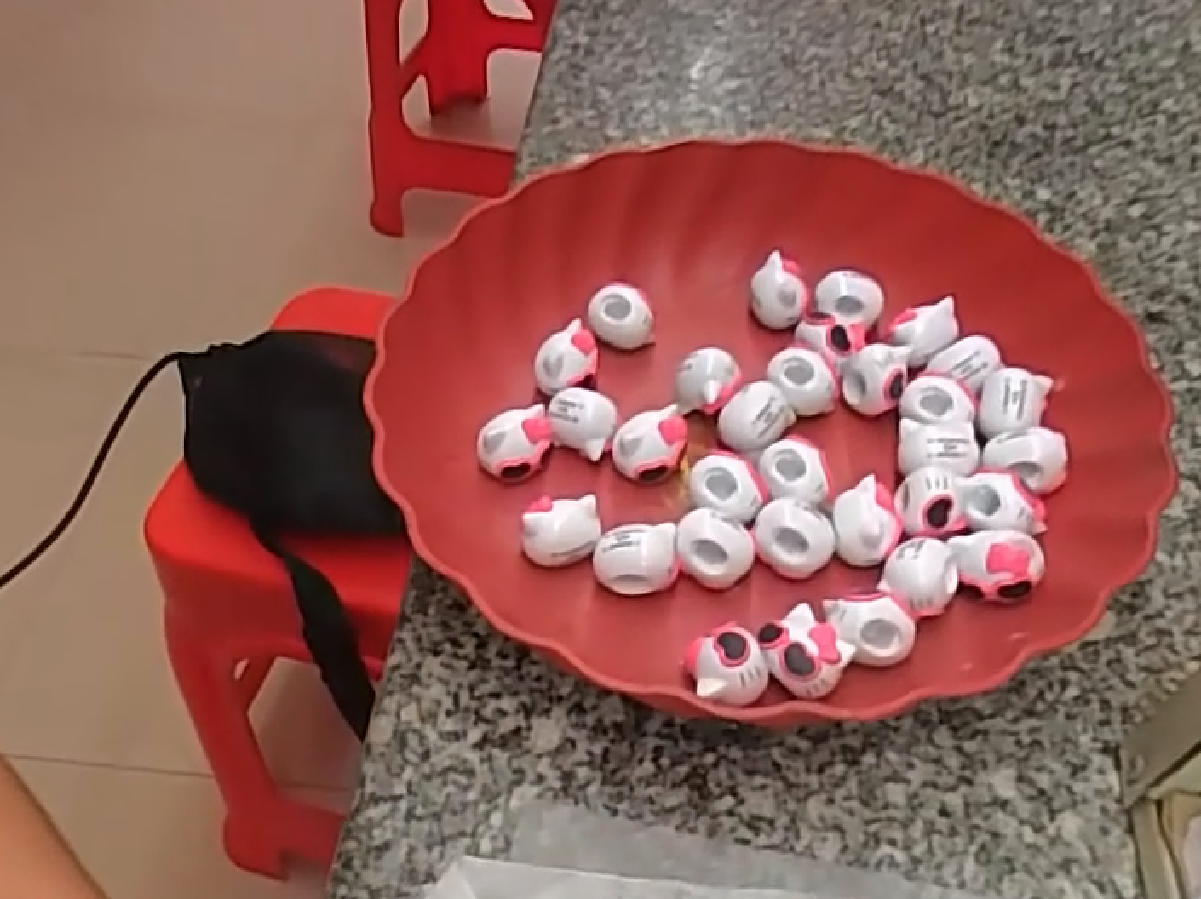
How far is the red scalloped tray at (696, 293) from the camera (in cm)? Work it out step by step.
Opposite edges: (370, 420), (1174, 420)
True span ≈ 27.3 cm
Span in the image = 1174 - 370 = 804 px
Focal length ≈ 1020 px
Depth = focal length * true span / span in the image = 1020 * 27.3 / 804 = 34.6 cm
